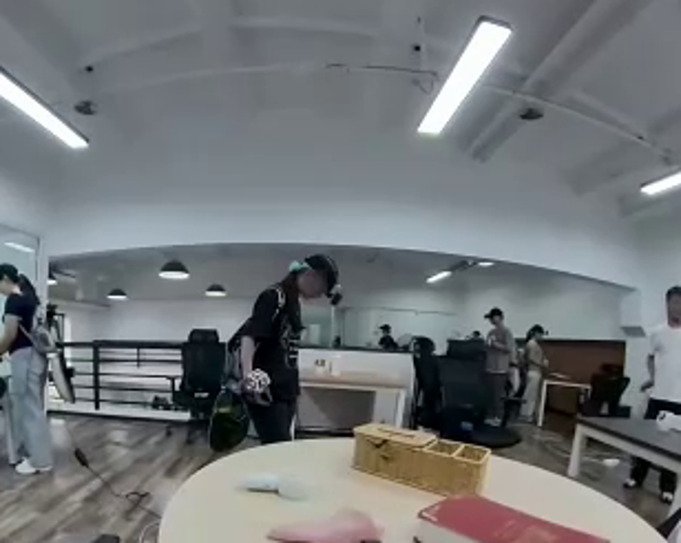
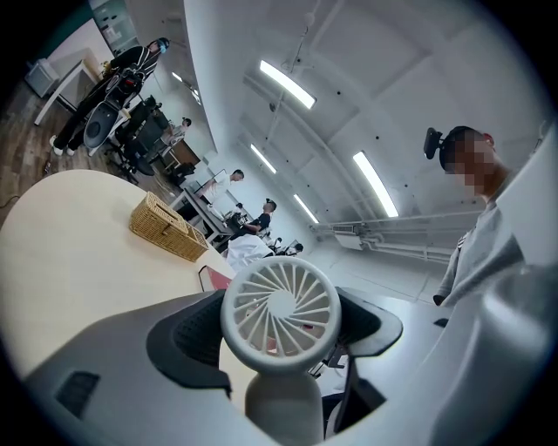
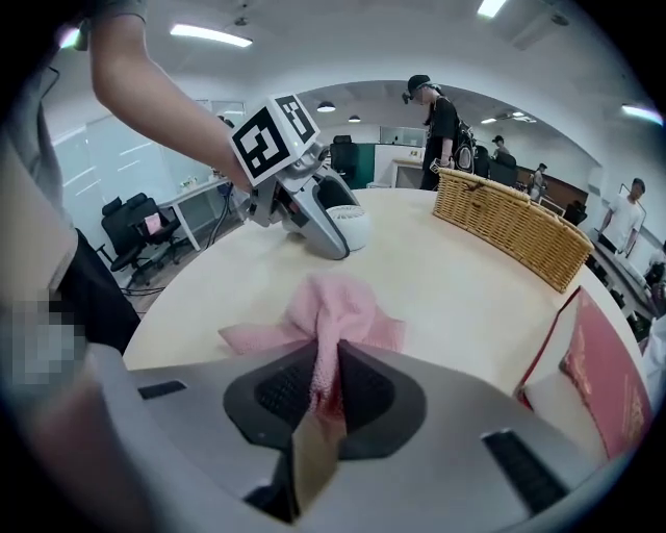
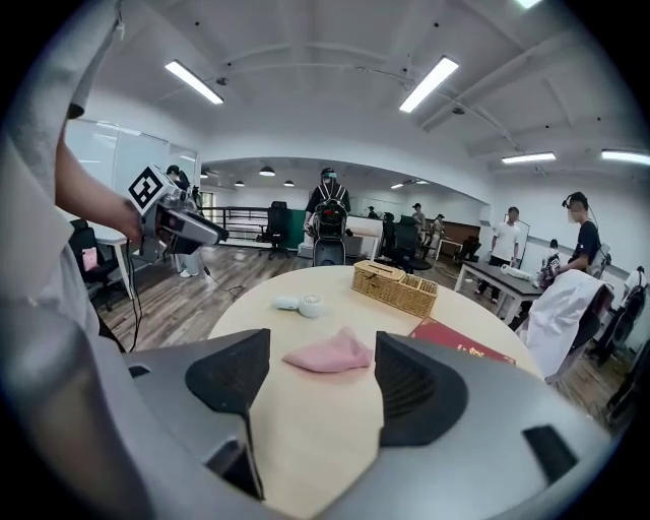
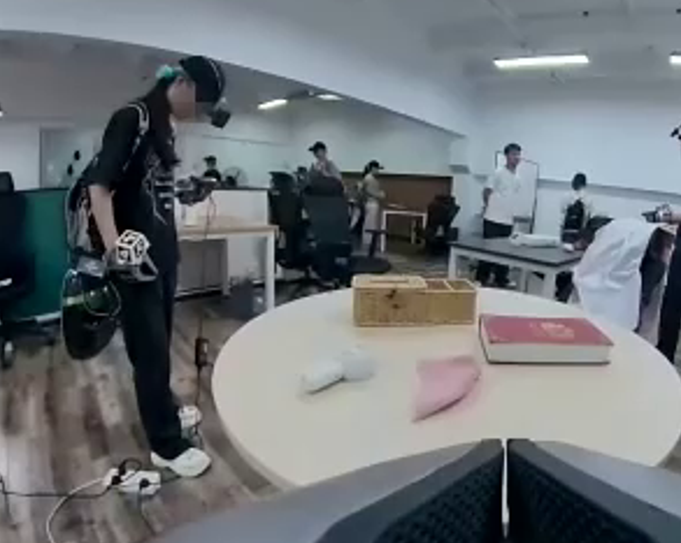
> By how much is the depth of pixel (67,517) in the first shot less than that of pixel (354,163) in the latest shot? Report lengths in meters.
5.34
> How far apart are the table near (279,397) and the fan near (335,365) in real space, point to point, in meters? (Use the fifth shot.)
0.11
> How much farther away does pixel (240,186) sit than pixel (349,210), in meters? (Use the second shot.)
1.27
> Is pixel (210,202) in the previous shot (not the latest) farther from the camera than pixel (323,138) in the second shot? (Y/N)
Y
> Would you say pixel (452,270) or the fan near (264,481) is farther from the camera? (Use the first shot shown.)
pixel (452,270)
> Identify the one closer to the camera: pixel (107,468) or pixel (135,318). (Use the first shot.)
pixel (107,468)
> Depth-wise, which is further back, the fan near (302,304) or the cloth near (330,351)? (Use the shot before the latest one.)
fan
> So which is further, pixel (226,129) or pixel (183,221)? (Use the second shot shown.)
pixel (226,129)
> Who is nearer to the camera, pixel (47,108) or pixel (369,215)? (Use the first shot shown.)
pixel (47,108)
